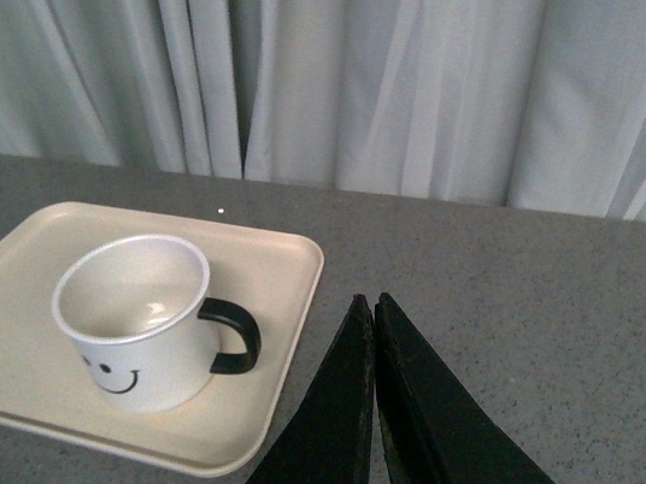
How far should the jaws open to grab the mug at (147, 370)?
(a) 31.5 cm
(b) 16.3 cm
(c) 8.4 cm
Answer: c
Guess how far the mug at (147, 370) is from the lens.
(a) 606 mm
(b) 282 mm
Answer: b
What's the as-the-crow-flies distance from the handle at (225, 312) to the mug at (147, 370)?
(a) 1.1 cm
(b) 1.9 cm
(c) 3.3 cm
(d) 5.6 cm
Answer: d
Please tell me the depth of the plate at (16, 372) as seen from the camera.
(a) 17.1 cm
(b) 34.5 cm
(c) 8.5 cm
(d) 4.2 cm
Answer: b
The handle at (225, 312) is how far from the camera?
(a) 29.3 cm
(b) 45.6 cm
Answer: a
